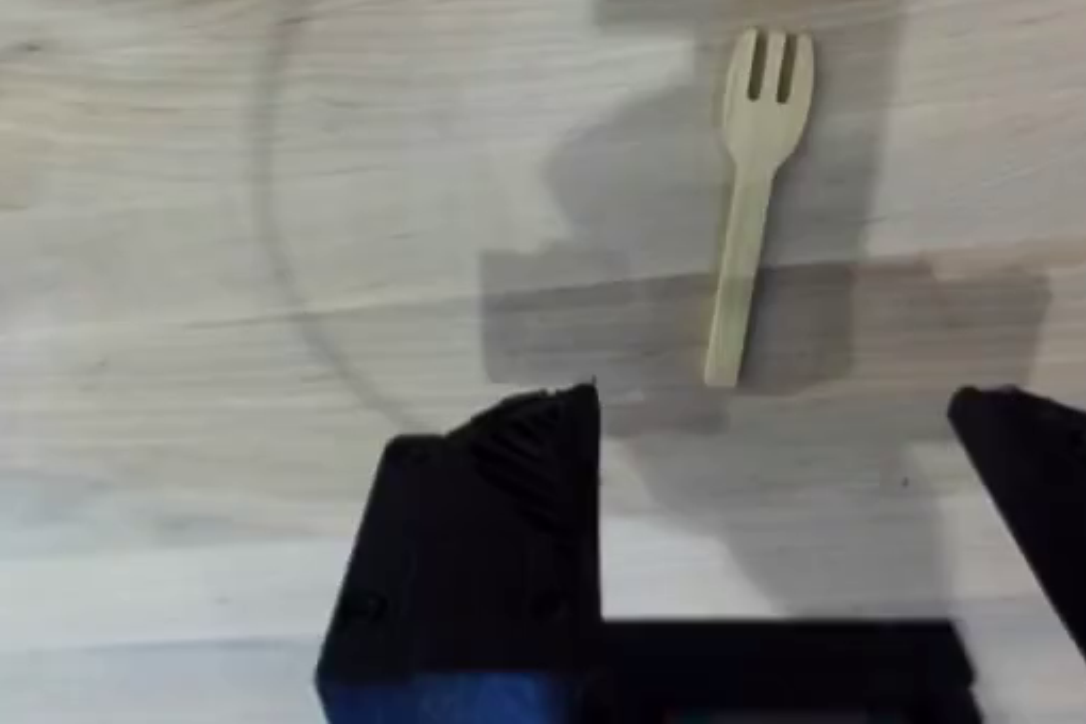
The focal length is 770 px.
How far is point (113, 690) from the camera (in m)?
0.341
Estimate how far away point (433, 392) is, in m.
0.278
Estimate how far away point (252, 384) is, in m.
0.281
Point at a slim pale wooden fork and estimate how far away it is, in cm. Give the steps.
Location: (769, 84)
Opposite edges: (723, 386), (778, 32)
Apparent span = √((778 − 723)² + (386 − 32)²) = 358 px
Actual span ≈ 11.3 cm
Depth = focal length × actual span / apparent span = 770 × 11.3 / 358 = 24.3 cm
